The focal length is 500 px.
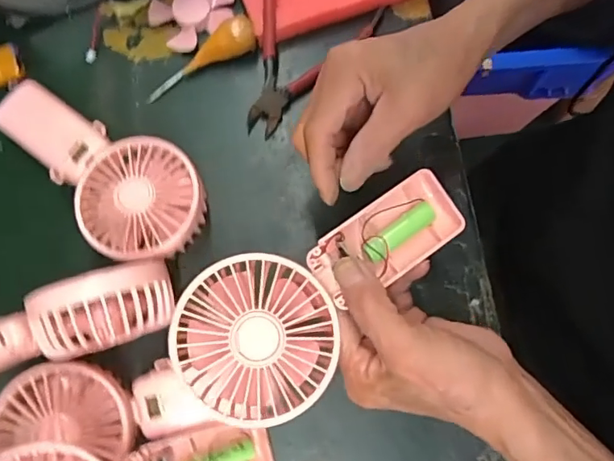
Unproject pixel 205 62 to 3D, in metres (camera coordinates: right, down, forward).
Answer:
(-0.084, -0.139, 0.415)

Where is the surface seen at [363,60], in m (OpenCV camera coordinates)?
(0.031, -0.095, 0.282)

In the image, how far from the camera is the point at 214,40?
0.406 metres

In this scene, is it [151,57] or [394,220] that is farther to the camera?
[151,57]

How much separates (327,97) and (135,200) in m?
0.156

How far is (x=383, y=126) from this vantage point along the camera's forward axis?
0.293 m

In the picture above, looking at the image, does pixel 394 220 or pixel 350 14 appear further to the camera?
pixel 350 14

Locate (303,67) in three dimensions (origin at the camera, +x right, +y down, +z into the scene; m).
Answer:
(-0.003, -0.137, 0.424)

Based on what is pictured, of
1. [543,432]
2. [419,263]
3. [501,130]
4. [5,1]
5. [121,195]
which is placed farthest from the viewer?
[501,130]

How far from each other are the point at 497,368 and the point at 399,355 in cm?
5.4

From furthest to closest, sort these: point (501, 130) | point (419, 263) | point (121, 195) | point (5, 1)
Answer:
point (501, 130) > point (5, 1) > point (121, 195) > point (419, 263)

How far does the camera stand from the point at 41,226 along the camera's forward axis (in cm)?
55.2

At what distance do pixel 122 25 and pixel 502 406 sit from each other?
0.412 m

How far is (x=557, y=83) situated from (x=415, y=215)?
0.495 m

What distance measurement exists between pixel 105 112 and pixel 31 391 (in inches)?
8.85

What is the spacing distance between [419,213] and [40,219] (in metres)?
0.435

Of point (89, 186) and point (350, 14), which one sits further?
point (350, 14)

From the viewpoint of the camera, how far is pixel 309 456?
1.173 feet

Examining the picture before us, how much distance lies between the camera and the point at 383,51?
0.284 meters

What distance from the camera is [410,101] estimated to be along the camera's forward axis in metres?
0.289

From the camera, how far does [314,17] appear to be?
1.360 feet

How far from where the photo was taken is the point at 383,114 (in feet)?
0.954

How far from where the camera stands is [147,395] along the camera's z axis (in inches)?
13.21
